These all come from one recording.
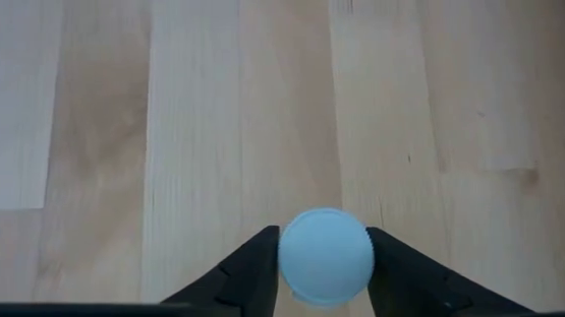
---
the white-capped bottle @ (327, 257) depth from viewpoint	90mm
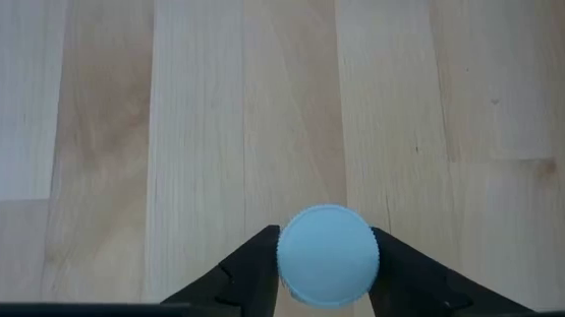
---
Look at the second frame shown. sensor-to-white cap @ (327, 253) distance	91mm
